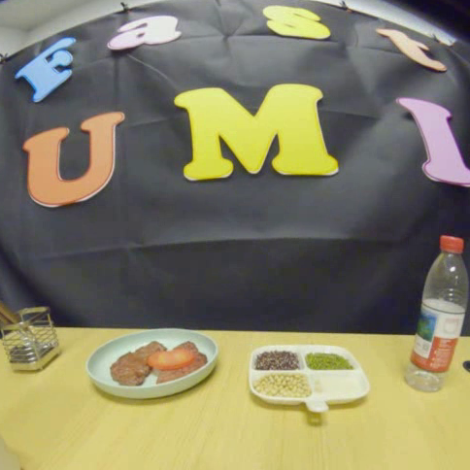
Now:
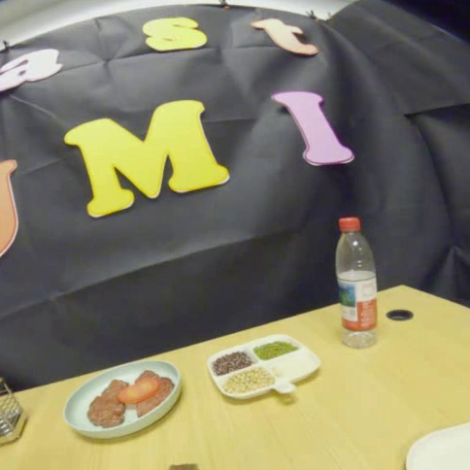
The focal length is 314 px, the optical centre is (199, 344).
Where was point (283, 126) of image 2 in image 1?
[405, 132]
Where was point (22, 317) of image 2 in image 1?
[93, 261]
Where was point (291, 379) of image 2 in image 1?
[329, 398]
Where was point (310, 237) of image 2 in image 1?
[410, 255]
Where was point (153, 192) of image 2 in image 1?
[254, 168]
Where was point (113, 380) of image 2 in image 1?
[153, 341]
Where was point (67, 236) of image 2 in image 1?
[158, 192]
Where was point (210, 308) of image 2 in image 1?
[284, 300]
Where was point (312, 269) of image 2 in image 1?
[401, 289]
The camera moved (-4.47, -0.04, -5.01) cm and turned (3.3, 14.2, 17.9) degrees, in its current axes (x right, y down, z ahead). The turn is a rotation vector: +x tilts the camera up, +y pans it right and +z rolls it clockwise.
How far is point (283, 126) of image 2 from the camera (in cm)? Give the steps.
In image 1: (405, 132)
Lens distortion: too large to triangulate
Depth ≈ 61.7 cm
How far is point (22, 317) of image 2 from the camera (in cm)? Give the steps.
In image 1: (93, 261)
Lens distortion: too large to triangulate
Depth ≈ 70.5 cm
